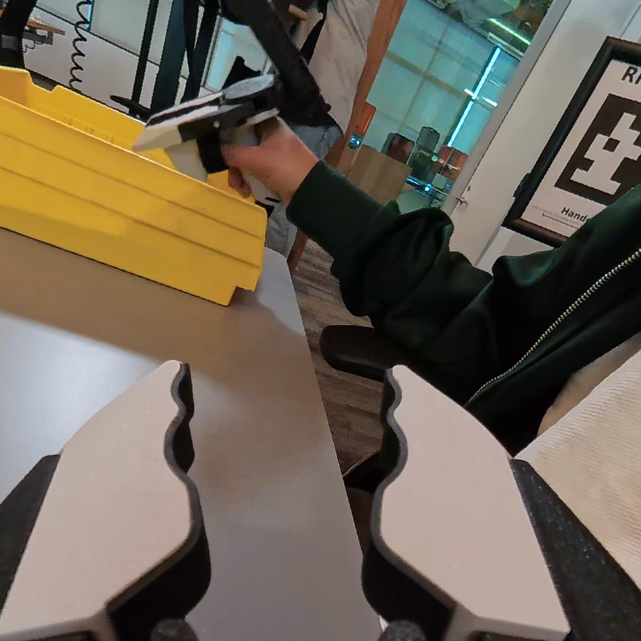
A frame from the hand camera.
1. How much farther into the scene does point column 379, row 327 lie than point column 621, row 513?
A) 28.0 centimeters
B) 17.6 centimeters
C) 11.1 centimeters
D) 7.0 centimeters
A) 28.0 centimeters
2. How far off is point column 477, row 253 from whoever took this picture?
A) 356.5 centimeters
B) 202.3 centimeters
A) 356.5 centimeters
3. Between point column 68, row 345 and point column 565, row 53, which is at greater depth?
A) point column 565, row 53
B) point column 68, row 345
A) point column 565, row 53
